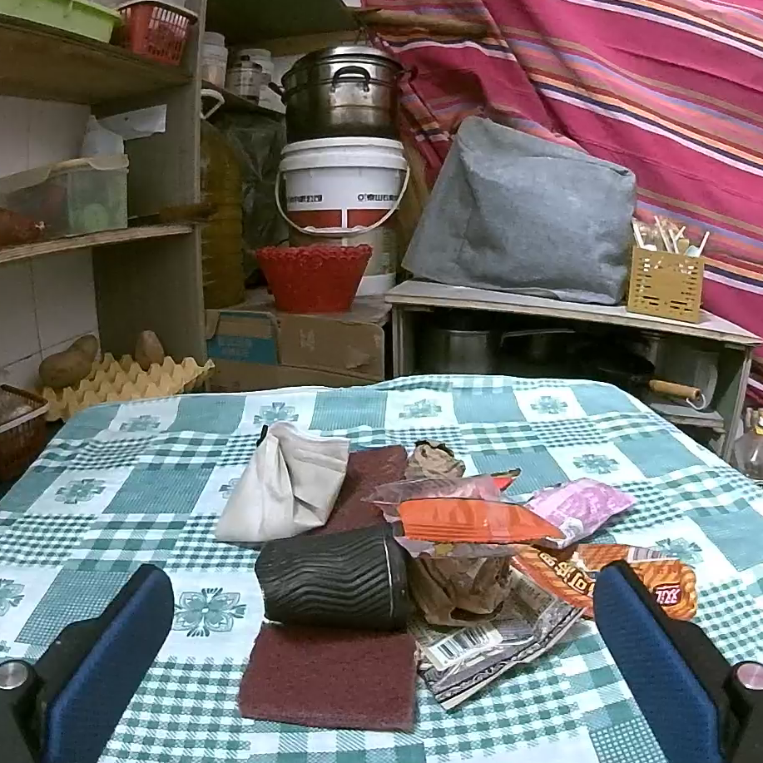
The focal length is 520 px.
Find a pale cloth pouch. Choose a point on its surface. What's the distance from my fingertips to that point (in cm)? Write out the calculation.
Where the fingertips would meet: pixel (379, 559), depth ≈ 13.1 cm
Pale cloth pouch: pixel (285, 493), depth ≈ 34.3 cm
Ahead = object depth - fingertip depth = 34.3 - 13.1 = 21.2 cm
Right of the fingertips ≈ -6.4 cm
Down from the fingertips ≈ 1.1 cm
Total distance = √(ahead² + right² + down²) = √(21.2² + (-6.4)² + 1.1²) = 22.2 cm
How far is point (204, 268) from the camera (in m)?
0.96
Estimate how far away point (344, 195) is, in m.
1.06
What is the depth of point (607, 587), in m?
0.10
